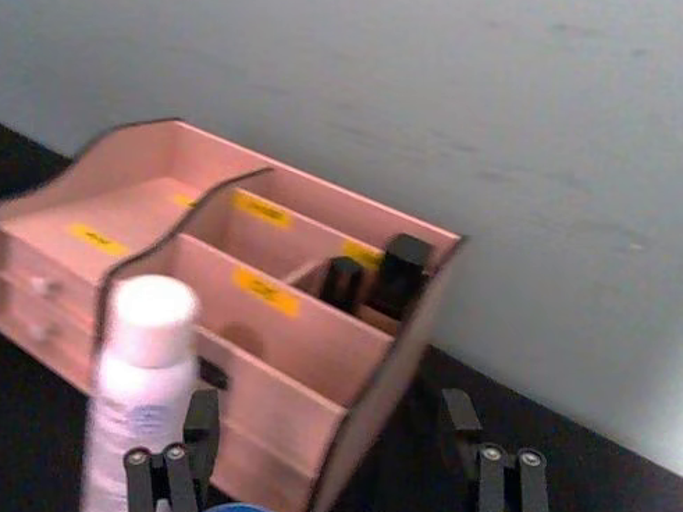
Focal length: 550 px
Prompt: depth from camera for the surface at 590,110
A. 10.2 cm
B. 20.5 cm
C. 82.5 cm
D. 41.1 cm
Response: D. 41.1 cm

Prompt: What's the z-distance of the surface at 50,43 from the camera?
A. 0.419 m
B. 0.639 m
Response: B. 0.639 m

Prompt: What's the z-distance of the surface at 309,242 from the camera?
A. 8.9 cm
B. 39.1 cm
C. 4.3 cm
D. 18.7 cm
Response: B. 39.1 cm

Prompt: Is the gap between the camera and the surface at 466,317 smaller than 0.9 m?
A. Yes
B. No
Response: A. Yes

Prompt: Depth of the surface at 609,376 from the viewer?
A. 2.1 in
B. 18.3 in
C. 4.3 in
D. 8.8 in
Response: B. 18.3 in

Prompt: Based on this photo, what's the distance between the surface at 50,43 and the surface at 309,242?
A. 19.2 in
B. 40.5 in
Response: A. 19.2 in

